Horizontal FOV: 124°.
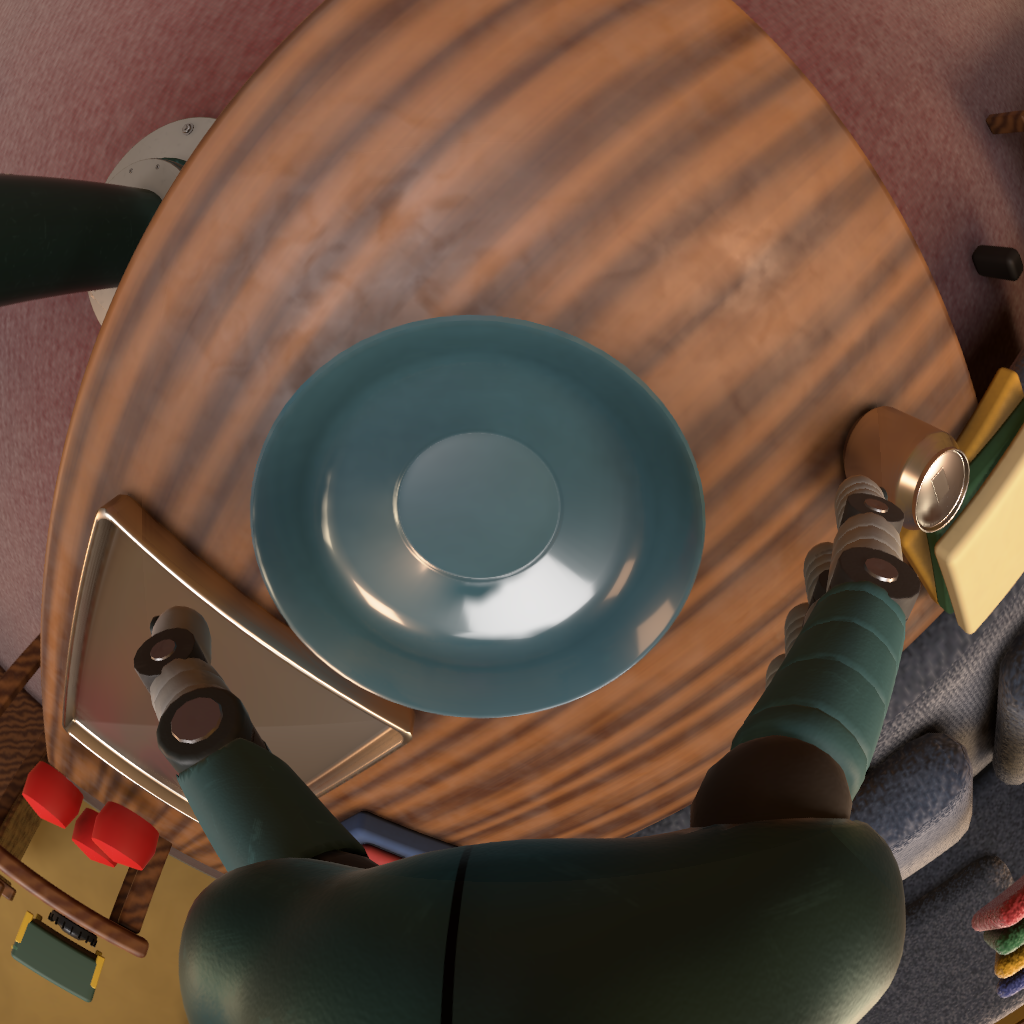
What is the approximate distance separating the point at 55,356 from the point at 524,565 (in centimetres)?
120.8

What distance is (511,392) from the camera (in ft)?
0.876

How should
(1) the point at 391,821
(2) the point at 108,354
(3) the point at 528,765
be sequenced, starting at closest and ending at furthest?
(2) the point at 108,354, (3) the point at 528,765, (1) the point at 391,821

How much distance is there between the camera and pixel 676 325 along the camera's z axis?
0.268 metres

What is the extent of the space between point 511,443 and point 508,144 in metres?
0.188

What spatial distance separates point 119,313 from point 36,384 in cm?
102.2

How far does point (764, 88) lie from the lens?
7.44 inches

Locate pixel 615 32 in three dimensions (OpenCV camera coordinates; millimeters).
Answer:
(64, -297, 178)

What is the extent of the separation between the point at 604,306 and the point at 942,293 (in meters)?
1.100

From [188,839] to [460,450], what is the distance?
3.302ft

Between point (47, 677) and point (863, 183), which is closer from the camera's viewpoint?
point (863, 183)

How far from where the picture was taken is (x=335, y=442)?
268mm

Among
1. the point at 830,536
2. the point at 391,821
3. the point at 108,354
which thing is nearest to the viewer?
the point at 108,354

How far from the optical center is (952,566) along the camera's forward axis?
0.868ft

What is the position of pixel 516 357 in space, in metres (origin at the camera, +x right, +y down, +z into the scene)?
(0.002, -0.083, 0.244)

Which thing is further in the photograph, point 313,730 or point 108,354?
point 313,730

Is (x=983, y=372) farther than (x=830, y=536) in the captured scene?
Yes

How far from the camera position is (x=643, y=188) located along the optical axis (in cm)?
22.9

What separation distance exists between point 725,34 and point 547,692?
47.7cm

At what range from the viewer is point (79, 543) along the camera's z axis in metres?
0.326

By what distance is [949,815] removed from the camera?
1.041ft

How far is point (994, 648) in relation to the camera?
0.363 metres

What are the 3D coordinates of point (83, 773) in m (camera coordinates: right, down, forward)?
(-0.860, 0.525, 0.558)
